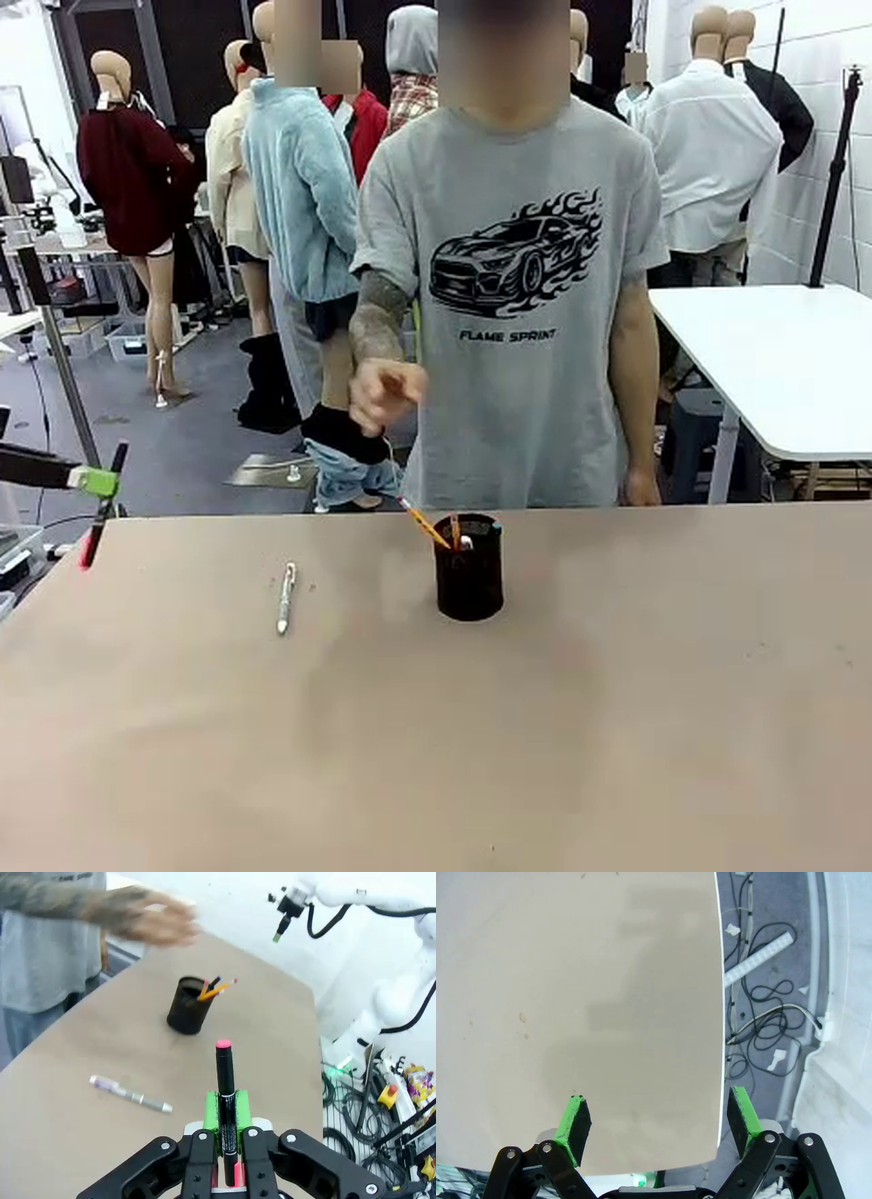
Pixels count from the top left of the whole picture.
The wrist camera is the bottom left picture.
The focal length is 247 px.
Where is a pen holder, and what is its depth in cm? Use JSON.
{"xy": [190, 1006], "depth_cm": 48.0}
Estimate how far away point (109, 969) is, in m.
2.08
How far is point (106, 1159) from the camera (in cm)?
29.2
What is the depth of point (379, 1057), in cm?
104.9
